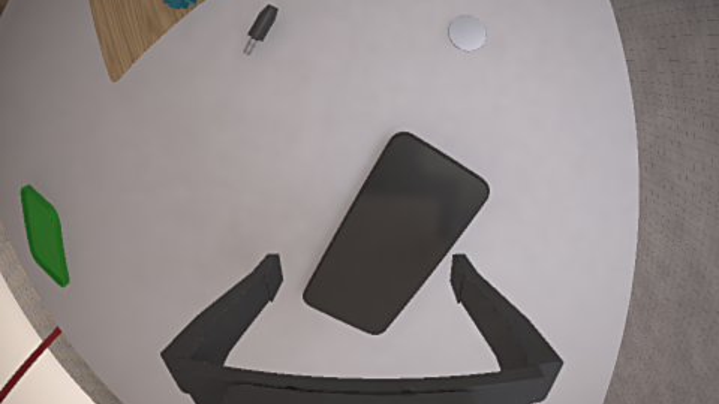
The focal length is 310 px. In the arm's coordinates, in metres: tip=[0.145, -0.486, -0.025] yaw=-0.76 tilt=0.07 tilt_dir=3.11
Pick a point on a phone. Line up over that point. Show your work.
Phone: pixel (394, 234)
Spot straight below the gripper: (369, 244)
Offset right in the image ≈ 0.016 m
Offset up in the image ≈ 0.007 m
Image right, in the arm's axes = (cos(yaw), sin(yaw)) = (cos(-0.76), sin(-0.76)) = (0.725, -0.689)
Image up, in the arm's axes = (-sin(yaw), cos(yaw)) = (0.689, 0.725)
Move = offset right * image right + offset up * image up = 0.016 * (0.725, -0.689) + 0.007 * (0.689, 0.725) = (0.016, -0.006) m
Goal = tip + move = (0.145, -0.486) + (0.016, -0.006) = (0.161, -0.492) m
Distance to move = sqrt(0.016^2 + (-0.006)^2) = 0.017 m
Lined up before the move (within 0.02 m)? 0.017 < 0.02, so yes
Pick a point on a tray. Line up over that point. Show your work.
Tray: pixel (44, 235)
Spot straight below the gripper: (369, 244)
Offset right in the image ≈ -0.432 m
Offset up in the image ≈ -0.009 m (measured in the arm's xy plane; from this camera angle, the point appears above the landing spot)
Image right, in the arm's axes = (cos(yaw), sin(yaw)) = (cos(-0.76), sin(-0.76)) = (0.725, -0.689)
Image up, in the arm's axes = (-sin(yaw), cos(yaw)) = (0.689, 0.725)
Move = offset right * image right + offset up * image up = -0.432 * (0.725, -0.689) + (-0.009) * (0.689, 0.725) = (-0.319, 0.291) m
Goal = tip + move = (0.145, -0.486) + (-0.319, 0.291) = (-0.174, -0.195) m
Distance to move = sqrt((-0.319)^2 + 0.291^2) = 0.432 m
Lined up before the move (within 0.02 m)? 0.432 >= 0.02, so no
